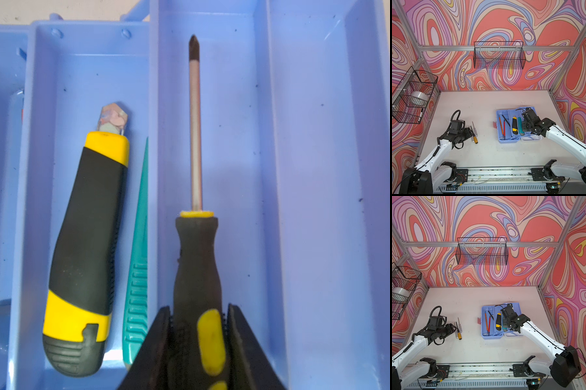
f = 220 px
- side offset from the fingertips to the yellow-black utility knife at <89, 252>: Left 0.065 m.
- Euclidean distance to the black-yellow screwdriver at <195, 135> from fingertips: 0.075 m.
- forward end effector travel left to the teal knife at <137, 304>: 0.033 m.
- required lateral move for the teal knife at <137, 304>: Left.
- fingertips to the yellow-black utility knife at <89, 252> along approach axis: 0.045 m.
